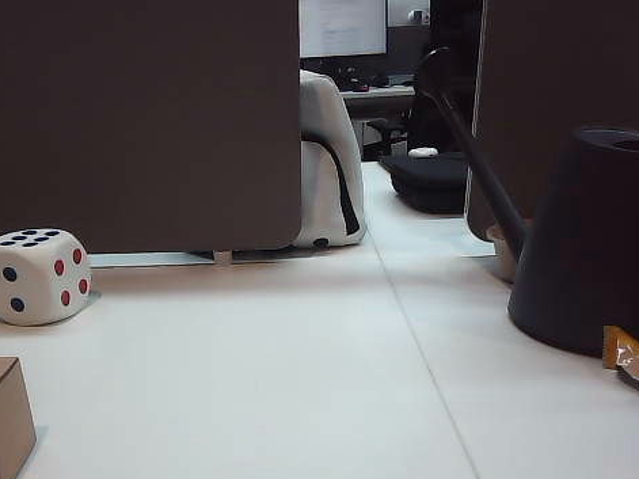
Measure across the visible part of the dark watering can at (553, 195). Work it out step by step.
Actual size: about 16.7 cm
Endpoints: (508, 307), (581, 128)
Size in the image = sqrt((581 - 508)^2 + (307 - 128)^2) = 193 px
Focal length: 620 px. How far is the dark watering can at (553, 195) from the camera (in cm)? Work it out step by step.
Depth = focal length * actual size / size in the image = 620 * 16.7 / 193 = 53.6 cm
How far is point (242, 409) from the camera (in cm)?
46.5
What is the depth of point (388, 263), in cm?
76.3
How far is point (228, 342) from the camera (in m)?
0.57
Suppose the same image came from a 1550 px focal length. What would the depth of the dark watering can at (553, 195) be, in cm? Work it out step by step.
Depth = focal length * actual size / size in the image = 1550 * 16.7 / 193 = 134.1 cm
